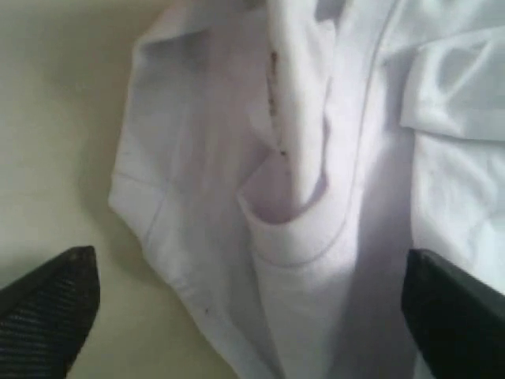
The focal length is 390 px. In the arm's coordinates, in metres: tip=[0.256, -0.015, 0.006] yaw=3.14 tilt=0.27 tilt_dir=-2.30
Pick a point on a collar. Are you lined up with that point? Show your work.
Collar: pixel (296, 237)
Spot straight below the gripper: (256, 275)
Gap right in the image ≈ 0.009 m
Gap up in the image ≈ 0.015 m
Image right, in the arm's axes = (cos(yaw), sin(yaw)) = (cos(3.14), sin(3.14)) = (-1.000, 0.002)
Image up, in the arm's axes = (-sin(yaw), cos(yaw)) = (-0.002, -1.000)
Move = gap right × image right + gap up × image up = 0.009 × (-1.000, 0.002) + 0.015 × (-0.002, -1.000) = (-0.009, -0.015) m
Target = tip + move = (0.256, -0.015) + (-0.009, -0.015) = (0.247, -0.030) m
Distance to move = √((-0.009)² + (-0.015)²) = 0.017 m
Lined up (within 0.02 m)? 0.017 < 0.02, so yes
